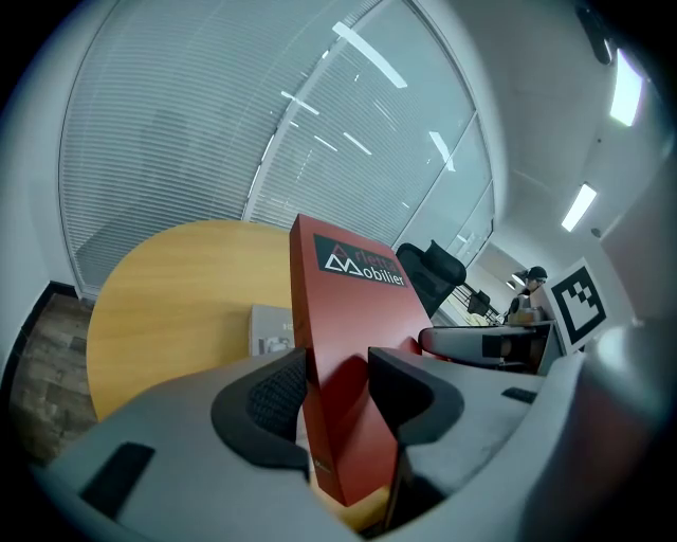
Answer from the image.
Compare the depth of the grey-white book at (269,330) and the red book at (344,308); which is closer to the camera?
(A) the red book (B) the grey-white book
A
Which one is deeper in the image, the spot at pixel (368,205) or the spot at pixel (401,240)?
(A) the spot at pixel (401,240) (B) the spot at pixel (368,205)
A
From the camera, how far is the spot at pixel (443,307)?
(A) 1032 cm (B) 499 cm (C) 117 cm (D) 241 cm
C
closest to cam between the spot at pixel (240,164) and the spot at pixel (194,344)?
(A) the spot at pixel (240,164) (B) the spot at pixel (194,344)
B
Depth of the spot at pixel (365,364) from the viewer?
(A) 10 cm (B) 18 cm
A
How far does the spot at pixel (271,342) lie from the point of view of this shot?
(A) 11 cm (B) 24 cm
B
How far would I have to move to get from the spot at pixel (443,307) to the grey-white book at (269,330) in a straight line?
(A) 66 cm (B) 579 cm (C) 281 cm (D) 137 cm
D
